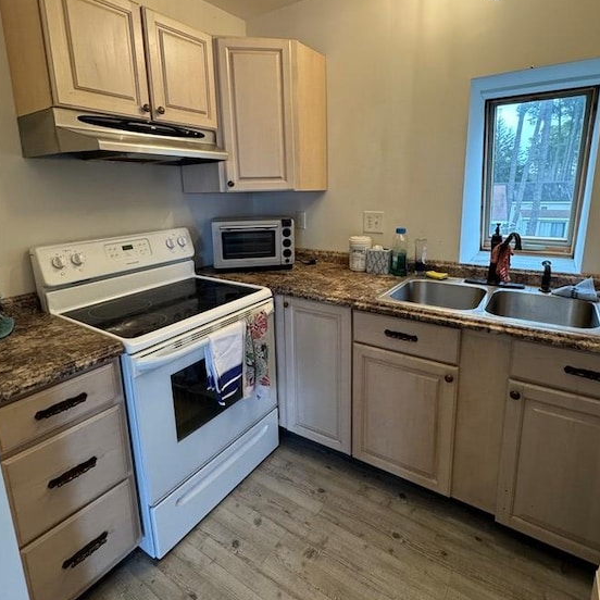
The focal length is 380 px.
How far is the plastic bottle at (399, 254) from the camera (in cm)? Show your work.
Opposite edges: (398, 226), (398, 276)
Physical span ~ 26.9 cm
Span in pixels = 276 - 226 = 50 px
Distance = focal length * physical span / span in pixels = 380 * 26.9 / 50 = 204.4 cm
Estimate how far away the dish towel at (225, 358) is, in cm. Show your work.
Opposite edges: (228, 324), (225, 406)
Physical span ~ 33.6 cm
Span in pixels = sqrt((228 - 225)**2 + (406 - 324)**2) = 82 px
Distance = focal length * physical span / span in pixels = 380 * 33.6 / 82 = 155.7 cm
